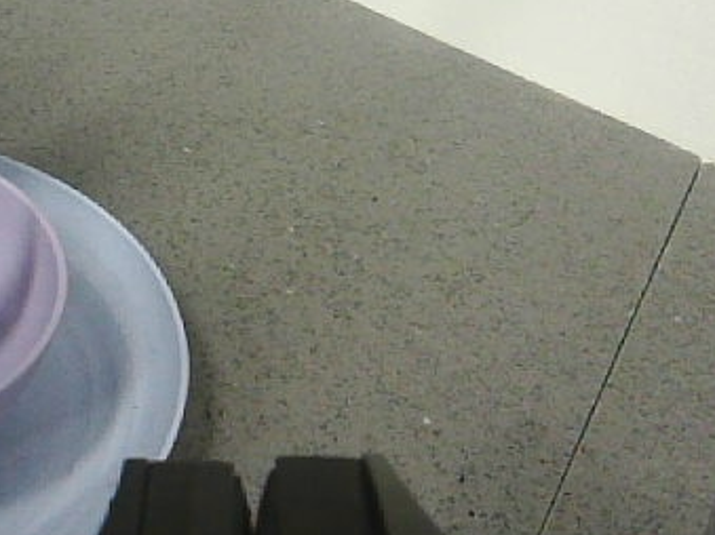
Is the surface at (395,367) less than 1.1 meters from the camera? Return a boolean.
true
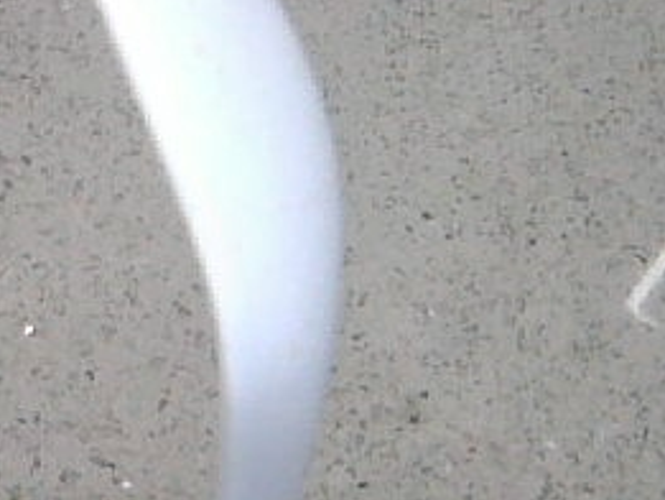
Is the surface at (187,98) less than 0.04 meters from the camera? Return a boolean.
false
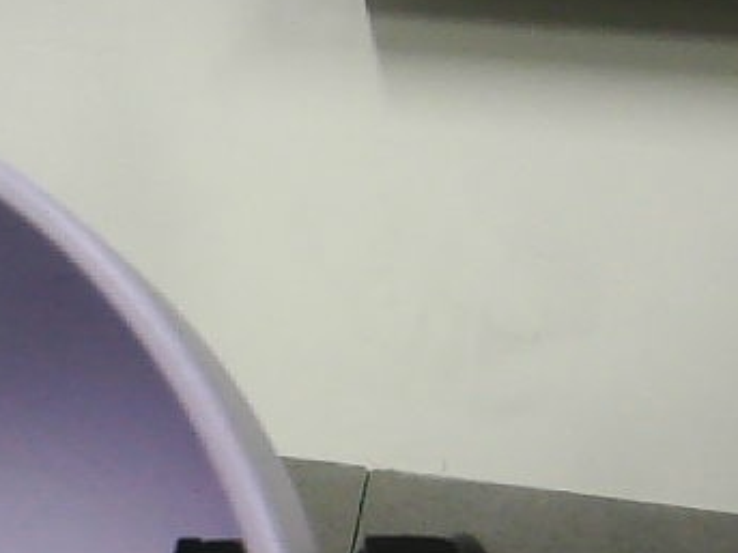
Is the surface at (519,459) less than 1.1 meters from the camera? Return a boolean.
true
